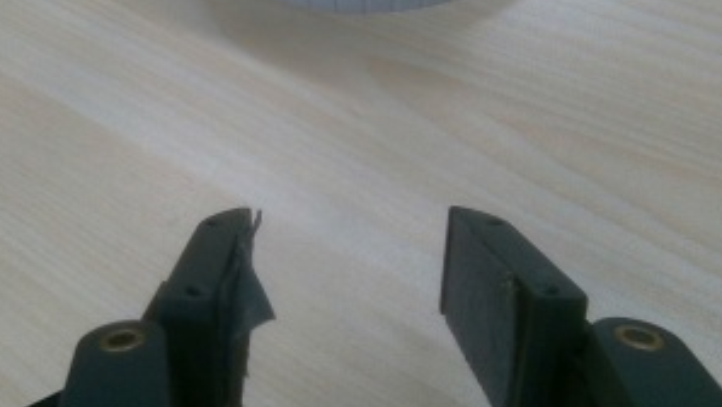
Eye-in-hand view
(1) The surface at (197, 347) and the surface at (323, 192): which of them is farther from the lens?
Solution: The surface at (323, 192).
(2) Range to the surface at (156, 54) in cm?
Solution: 18.7cm.
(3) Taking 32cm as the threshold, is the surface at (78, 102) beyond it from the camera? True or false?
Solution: False.
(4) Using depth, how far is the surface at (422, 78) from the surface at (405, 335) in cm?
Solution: 8.4cm.
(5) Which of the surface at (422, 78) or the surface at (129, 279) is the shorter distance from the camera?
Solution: The surface at (129, 279).
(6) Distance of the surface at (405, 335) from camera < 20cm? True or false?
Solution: True.
